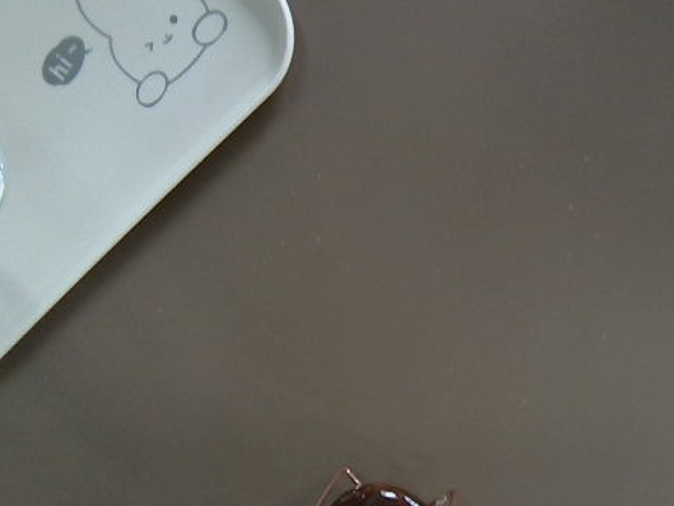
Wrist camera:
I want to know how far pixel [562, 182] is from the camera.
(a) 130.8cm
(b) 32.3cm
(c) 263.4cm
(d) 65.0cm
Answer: (b) 32.3cm
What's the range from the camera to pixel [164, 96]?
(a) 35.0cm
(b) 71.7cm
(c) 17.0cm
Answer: (a) 35.0cm
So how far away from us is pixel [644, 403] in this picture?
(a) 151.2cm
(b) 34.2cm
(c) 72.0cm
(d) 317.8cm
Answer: (b) 34.2cm
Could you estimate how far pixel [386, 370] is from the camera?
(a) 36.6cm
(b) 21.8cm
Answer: (a) 36.6cm
